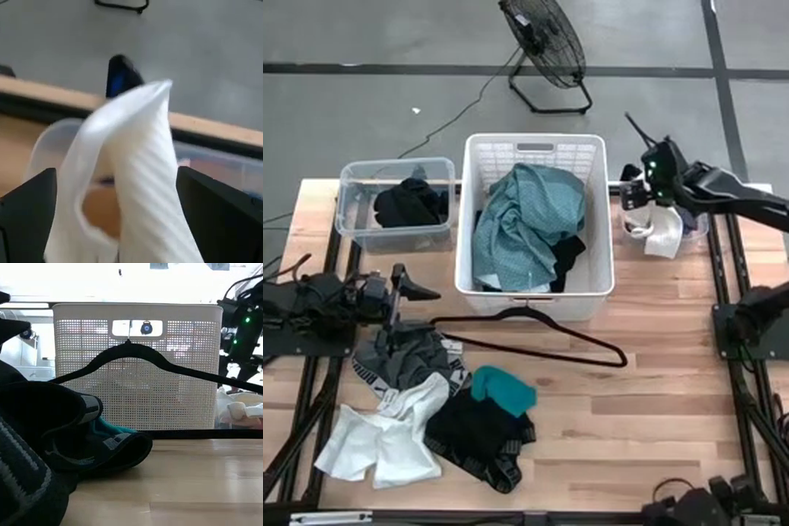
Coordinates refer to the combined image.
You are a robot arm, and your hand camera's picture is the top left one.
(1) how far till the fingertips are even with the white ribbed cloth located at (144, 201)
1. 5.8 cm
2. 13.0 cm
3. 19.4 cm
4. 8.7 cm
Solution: 1.
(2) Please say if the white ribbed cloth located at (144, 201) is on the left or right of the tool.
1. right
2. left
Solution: 1.
